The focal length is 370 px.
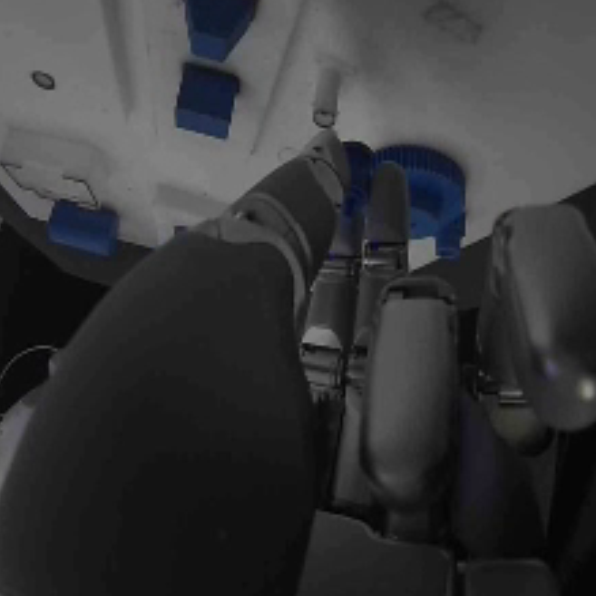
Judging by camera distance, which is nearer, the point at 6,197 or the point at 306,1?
the point at 306,1

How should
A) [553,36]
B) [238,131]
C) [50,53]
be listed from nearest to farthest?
1. [553,36]
2. [50,53]
3. [238,131]

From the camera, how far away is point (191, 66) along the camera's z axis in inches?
5.12

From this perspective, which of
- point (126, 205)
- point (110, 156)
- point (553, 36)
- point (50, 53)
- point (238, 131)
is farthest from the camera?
point (126, 205)

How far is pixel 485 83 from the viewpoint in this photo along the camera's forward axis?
4.98 inches

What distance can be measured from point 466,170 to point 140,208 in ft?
0.81

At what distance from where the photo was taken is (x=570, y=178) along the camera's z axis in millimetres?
163

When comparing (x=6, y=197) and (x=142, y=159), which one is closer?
(x=142, y=159)

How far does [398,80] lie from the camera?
0.14 metres

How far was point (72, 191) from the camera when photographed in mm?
227

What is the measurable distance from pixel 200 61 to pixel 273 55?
0.094 feet

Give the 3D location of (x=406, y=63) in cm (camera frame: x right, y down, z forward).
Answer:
(4.2, -7.0, 12.8)

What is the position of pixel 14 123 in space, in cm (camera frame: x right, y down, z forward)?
(-17.9, -9.0, 18.5)

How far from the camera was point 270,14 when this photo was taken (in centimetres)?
10.7

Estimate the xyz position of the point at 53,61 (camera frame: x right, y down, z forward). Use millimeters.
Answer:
(-106, -84, 128)

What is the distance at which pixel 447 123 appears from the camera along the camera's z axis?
0.15 m

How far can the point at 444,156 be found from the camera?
0.17 metres

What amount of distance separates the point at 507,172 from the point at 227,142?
145 millimetres

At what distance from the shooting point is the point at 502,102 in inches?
5.24

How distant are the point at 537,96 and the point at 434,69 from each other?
0.04 meters

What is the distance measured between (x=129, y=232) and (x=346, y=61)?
0.954 feet

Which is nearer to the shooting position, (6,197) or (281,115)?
(281,115)
